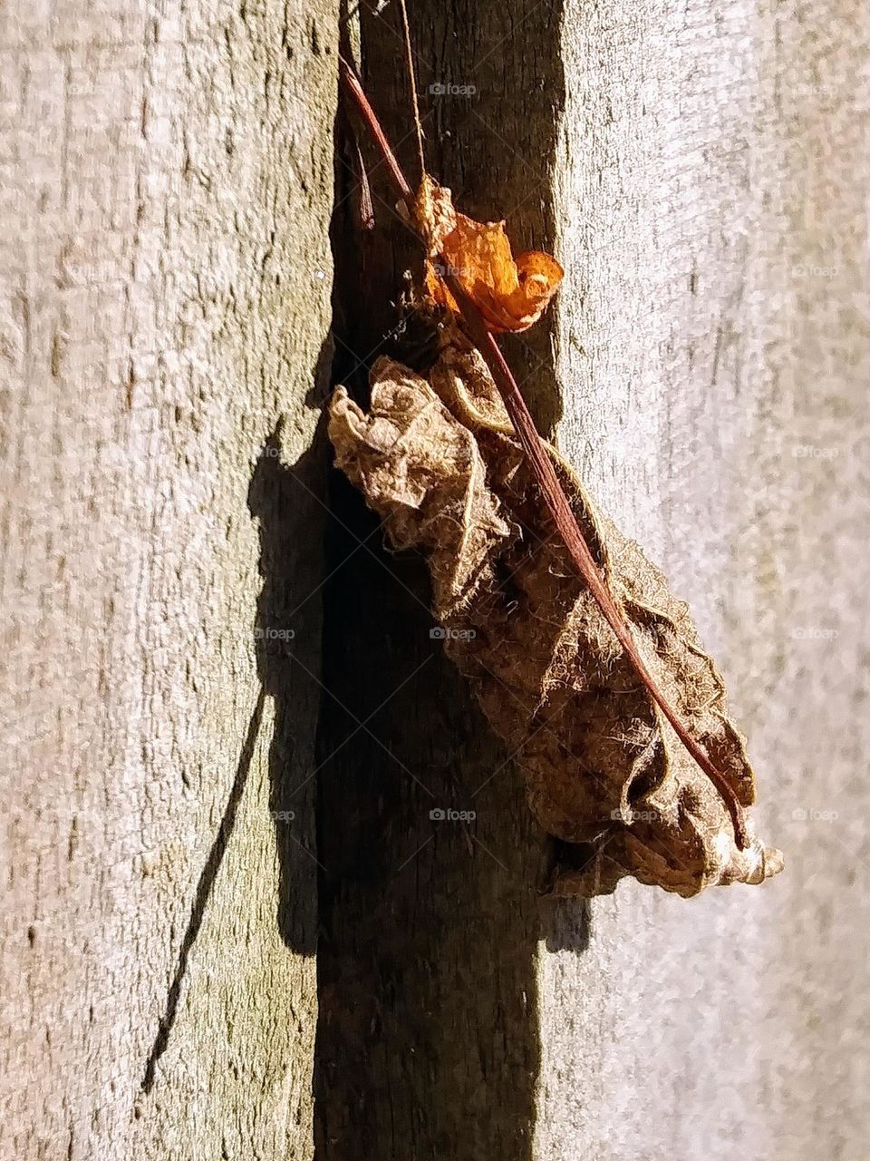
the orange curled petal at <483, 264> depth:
14.2 cm
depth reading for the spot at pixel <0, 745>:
11.6 cm
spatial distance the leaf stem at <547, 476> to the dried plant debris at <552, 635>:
1.4 cm
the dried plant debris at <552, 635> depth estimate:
14.0 cm
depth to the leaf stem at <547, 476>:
13.7 cm
